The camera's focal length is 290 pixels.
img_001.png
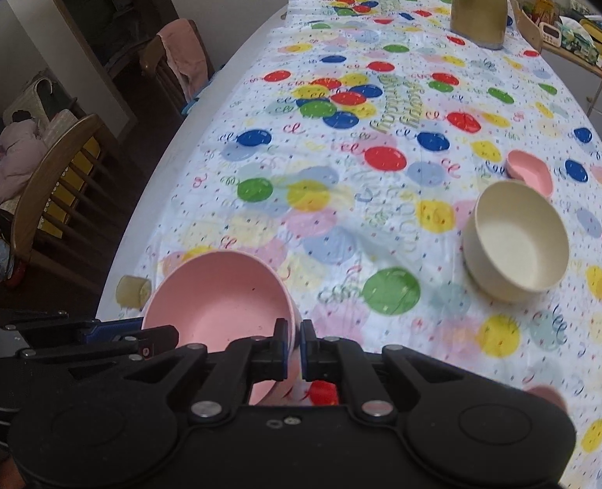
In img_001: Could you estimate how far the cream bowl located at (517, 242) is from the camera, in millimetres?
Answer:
Somewhere near 245 millimeters.
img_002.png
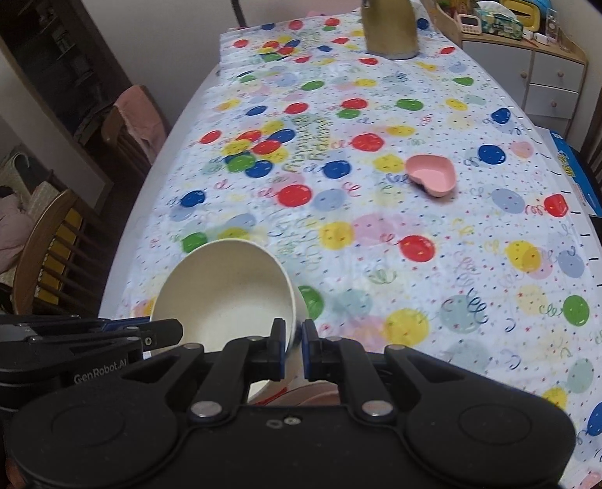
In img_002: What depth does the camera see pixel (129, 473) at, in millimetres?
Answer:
Roughly 31 millimeters from the viewpoint.
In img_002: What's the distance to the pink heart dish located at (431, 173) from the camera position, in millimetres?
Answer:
Somewhere near 373 millimeters.
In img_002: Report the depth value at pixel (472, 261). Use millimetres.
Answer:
Looks like 295 millimeters.
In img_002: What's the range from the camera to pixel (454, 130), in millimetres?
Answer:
Pixel (454, 130) sits about 411 millimeters away.
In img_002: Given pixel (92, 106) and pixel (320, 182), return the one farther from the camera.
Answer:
Pixel (92, 106), by depth.
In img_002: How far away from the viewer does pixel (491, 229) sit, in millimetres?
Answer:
It's about 308 millimeters away.
